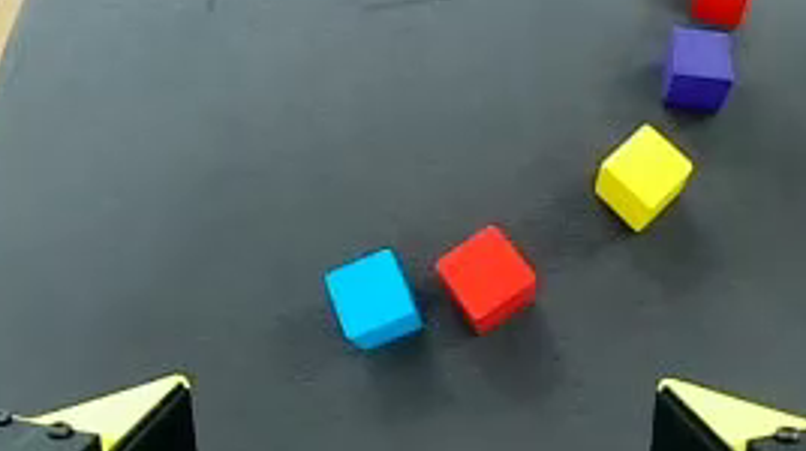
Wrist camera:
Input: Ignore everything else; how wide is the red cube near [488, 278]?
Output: 3.2 centimetres
